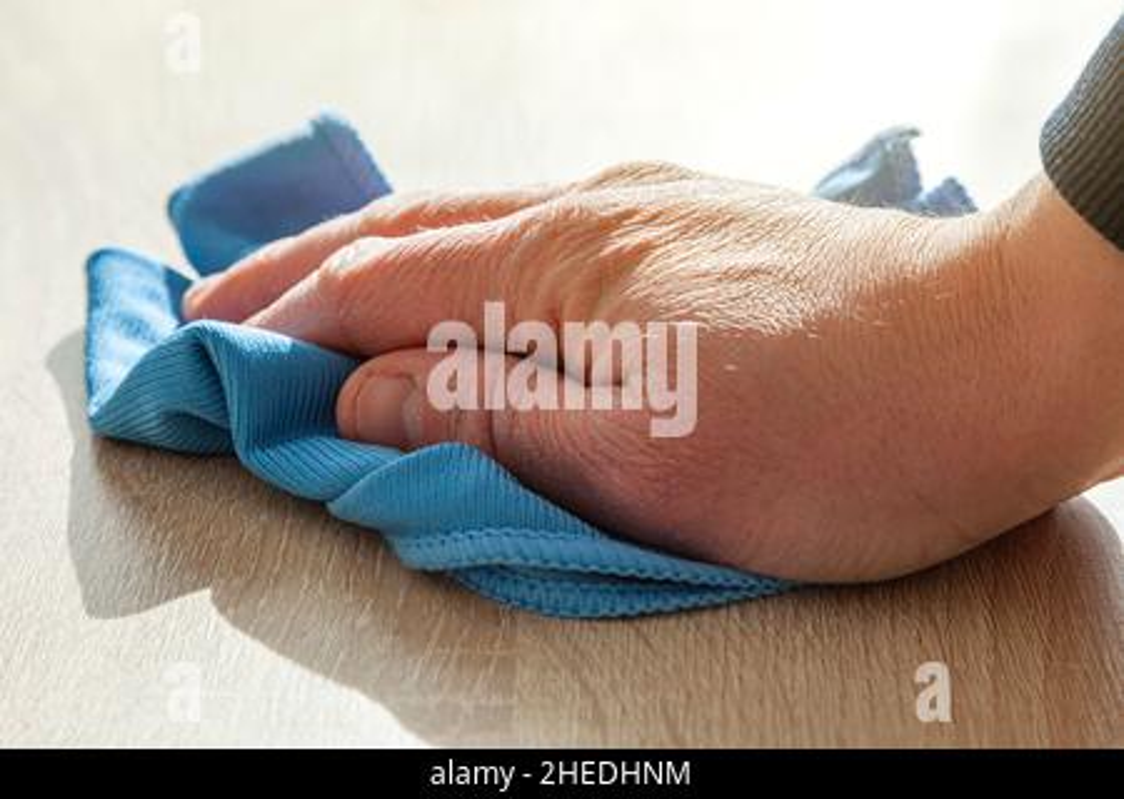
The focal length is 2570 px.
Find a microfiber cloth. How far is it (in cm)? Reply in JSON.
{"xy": [303, 393], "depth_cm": 50.8}
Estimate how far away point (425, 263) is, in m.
0.507
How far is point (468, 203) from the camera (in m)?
0.530
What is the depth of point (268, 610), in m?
0.473
